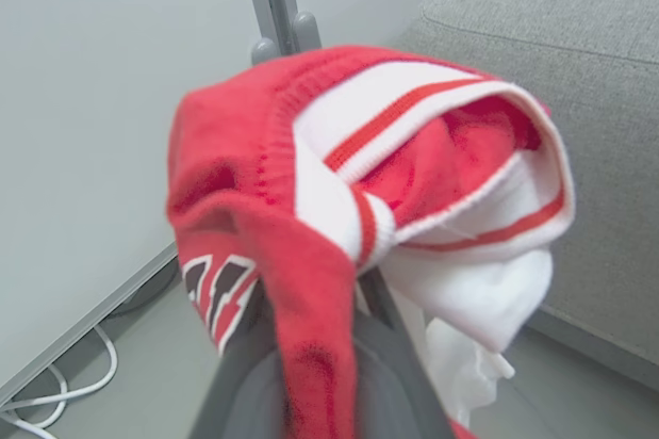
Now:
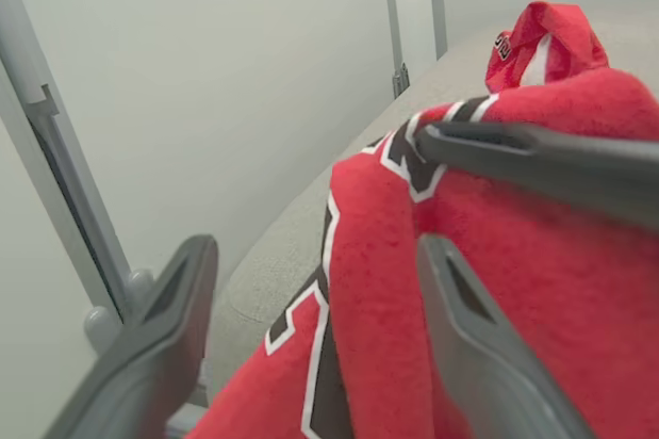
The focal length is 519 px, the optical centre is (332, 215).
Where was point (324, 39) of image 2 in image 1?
out of view
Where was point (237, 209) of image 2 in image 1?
out of view
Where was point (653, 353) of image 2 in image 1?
out of view
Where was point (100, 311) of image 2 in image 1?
[267, 43]
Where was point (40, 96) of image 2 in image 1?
out of view
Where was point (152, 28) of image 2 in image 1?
out of view
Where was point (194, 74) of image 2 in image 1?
out of view
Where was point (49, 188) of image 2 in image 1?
out of view
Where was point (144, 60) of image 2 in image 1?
out of view
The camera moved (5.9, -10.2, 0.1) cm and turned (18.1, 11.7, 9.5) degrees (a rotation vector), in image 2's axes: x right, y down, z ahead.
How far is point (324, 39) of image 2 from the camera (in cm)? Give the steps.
Match in image 1: out of view, so can't triangulate
Depth by eye ≈ 113.0 cm
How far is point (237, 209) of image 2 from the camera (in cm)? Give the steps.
Match in image 1: out of view, so can't triangulate
Depth by eye ≈ 89.1 cm
